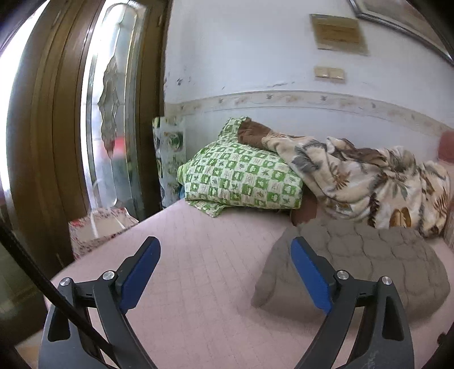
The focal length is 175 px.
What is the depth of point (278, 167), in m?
0.590
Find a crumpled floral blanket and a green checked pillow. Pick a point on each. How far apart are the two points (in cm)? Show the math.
Crumpled floral blanket: at (369, 176), depth ≈ 52.4 cm
Green checked pillow: at (241, 176), depth ≈ 63.2 cm
Offset across the image ≈ 51.6 cm
Depth offset = 63.2 - 52.4 = 10.8 cm
Total distance = sqrt(offset across the image^2 + depth offset^2) = sqrt(51.6^2 + 10.8^2) = 52.7 cm
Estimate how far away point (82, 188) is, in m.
0.639
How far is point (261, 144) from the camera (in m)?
0.683
